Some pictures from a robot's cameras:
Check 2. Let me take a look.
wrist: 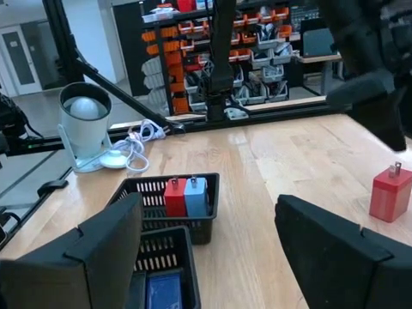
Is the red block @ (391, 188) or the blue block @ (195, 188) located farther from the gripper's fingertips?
the red block

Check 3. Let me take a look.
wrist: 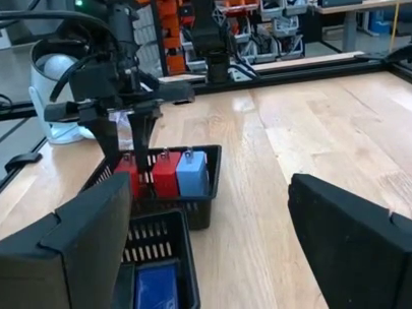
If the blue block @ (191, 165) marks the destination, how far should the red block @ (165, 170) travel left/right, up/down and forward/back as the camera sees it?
right: 30 millimetres, up: 5 millimetres and back: 4 millimetres

